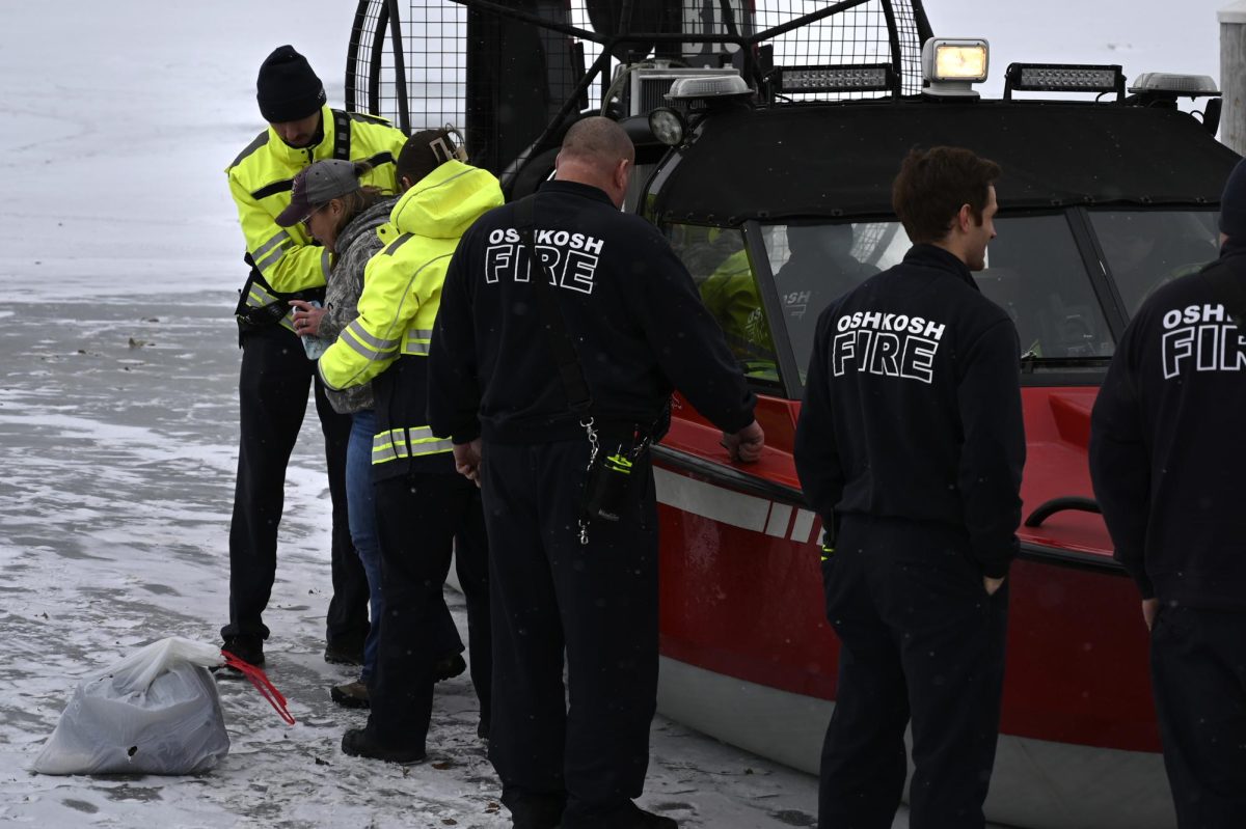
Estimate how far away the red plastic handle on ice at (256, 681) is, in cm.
910.9
